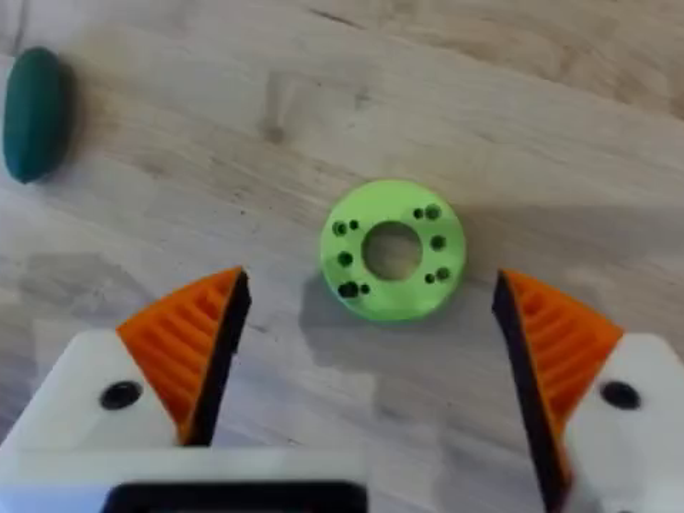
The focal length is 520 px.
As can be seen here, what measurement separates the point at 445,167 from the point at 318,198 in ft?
0.276

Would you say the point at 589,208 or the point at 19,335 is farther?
the point at 19,335

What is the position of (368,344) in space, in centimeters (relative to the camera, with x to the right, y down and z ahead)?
(1.7, 5.7, 34.1)

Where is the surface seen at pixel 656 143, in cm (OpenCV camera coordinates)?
(19.2, -6.9, 31.0)

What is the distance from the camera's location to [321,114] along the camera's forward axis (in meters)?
0.340

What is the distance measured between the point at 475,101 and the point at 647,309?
0.167 meters

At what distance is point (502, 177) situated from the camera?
0.324 metres

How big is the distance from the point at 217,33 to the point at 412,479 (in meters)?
0.322

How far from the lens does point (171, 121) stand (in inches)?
13.99

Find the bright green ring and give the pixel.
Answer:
(395,200)

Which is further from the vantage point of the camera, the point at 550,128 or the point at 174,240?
the point at 174,240

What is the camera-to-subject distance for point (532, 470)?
32.9cm

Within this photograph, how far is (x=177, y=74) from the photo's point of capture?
354 mm

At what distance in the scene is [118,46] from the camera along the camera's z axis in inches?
14.16

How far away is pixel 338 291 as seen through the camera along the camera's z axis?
32.3 cm

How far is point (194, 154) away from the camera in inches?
13.92

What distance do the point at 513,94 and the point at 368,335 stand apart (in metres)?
0.179

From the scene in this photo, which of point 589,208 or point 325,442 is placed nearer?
point 589,208
